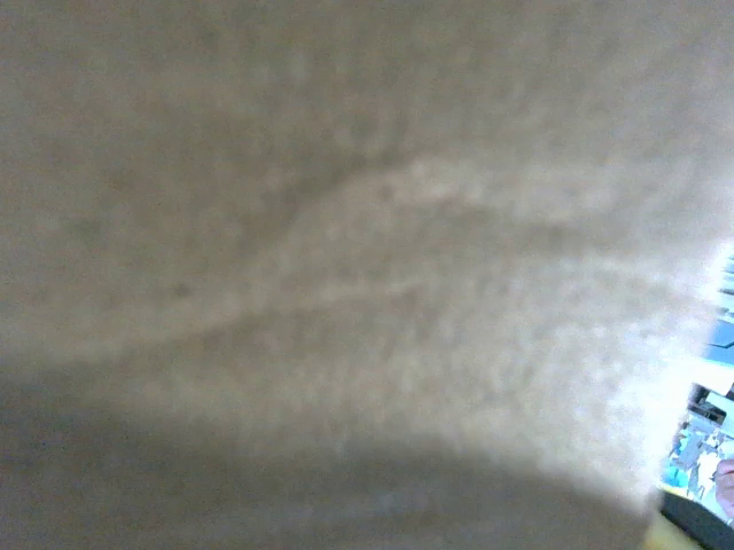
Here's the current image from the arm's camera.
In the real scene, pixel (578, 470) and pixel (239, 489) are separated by 39 mm, point to point.
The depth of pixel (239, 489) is 46 mm.
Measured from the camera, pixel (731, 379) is 421 mm away.
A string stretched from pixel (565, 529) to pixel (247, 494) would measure 40 mm.
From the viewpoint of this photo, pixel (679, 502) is 58 mm away.
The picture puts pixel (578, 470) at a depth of 53 mm.
